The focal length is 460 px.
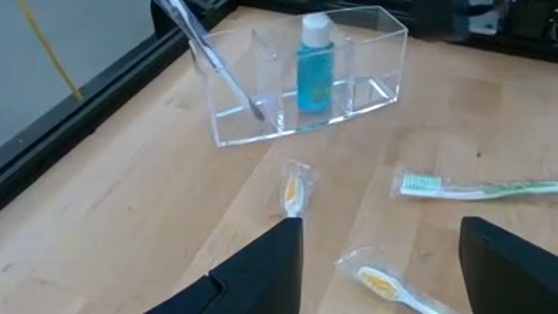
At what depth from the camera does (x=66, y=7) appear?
270.8cm

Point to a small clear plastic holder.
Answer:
(355, 68)

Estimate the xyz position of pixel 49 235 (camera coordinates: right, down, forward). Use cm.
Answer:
(-16.3, 5.6, 35.2)

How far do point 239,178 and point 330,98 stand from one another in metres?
0.11

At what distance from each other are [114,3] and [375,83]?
2632 millimetres

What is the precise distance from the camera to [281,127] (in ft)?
1.38

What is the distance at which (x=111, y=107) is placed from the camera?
1.491 feet

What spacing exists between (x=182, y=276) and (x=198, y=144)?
0.14 meters

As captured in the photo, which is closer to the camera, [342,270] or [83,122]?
[342,270]

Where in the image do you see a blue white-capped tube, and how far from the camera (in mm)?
(315, 63), 393 mm

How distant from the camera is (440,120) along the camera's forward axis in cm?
42.5

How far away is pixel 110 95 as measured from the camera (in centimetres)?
45.4

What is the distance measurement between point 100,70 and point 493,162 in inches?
82.69

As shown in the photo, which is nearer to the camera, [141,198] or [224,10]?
[141,198]

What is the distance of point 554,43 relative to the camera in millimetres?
486

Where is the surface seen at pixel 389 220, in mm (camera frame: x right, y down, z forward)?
(83, 48, 340)

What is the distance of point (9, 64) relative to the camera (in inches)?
89.12

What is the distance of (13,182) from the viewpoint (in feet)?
1.25

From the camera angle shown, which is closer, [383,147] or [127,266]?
[127,266]
